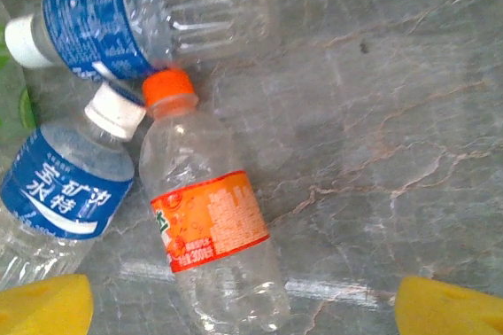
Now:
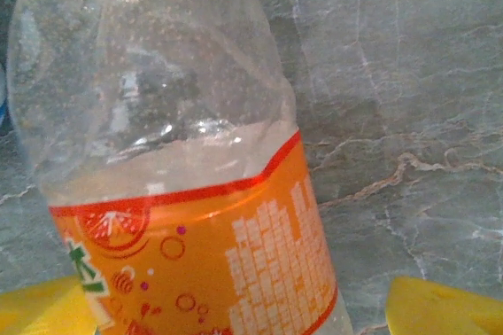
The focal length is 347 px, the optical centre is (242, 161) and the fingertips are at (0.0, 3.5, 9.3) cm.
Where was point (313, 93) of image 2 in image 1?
[261, 161]
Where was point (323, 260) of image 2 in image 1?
[254, 220]
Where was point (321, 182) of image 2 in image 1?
[274, 205]
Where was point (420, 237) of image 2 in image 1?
[335, 233]
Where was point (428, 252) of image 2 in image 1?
[343, 242]
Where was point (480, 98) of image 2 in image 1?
[339, 154]
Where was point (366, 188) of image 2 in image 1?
[297, 206]
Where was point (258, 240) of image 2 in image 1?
[219, 202]
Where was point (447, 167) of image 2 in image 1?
[336, 190]
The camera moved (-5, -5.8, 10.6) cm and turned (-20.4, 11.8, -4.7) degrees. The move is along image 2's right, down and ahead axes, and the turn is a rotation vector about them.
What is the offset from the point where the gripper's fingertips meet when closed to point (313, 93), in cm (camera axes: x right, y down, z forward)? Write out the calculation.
Match in image 1: (261, 161)
Lens distortion: small
Without the rotation = (261, 161) rotated by (20.4, -11.8, 4.7) degrees = (193, 30)
Shift in x = 193 - 313 = -120 px
Pixels from centre = 193 - 242 = -49 px
Depth = (focal length × move right - pixels from centre × move ahead) / shift = (347 × (-5) - (-49) × 10.6) / (-120) = (-1735 - (-519.4)) / (-120) = -1215.6 / (-120) = 10.1 cm
Right of the camera = (x - centre x) × depth / focal length = (313 - 242) × 10.1 / 347 = 2.1 cm
Down from the camera = (y - centre y) × depth / focal length = (93 - 161) × 10.1 / 347 = -2.0 cm
From the fingertips = (right, down, depth) - fingertips = (2.1, -2.0, 10.1) - (0.0, 3.5, 9.3) = (2.1, -5.5, 0.8) cm
Is that point where the fingertips would close? no
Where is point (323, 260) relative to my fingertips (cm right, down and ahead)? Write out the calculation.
Match in image 1: (254, 220)
Lens distortion: small
Without the rotation = (254, 220) rotated by (20.4, -11.8, 4.7) degrees = (181, 93)
Shift in y = 93 - 260 = -167 px
Pixels from centre = 93 - 161 = -68 px
Depth = (focal length × move down - pixels from centre × move ahead) / shift = (347 × (-5.8) - (-68) × 10.6) / (-167) = (-2012.6 - (-720.8)) / (-167) = -1291.8 / (-167) = 7.7 cm
Right of the camera = (x - centre x) × depth / focal length = (323 - 242) × 7.7 / 347 = 1.8 cm
Down from the camera = (y - centre y) × depth / focal length = (260 - 161) × 7.7 / 347 = 2.2 cm
From the fingertips = (right, down, depth) - fingertips = (1.8, 2.2, 7.7) - (0.0, 3.5, 9.3) = (1.8, -1.3, -1.6) cm
Is that point where the fingertips would close? no
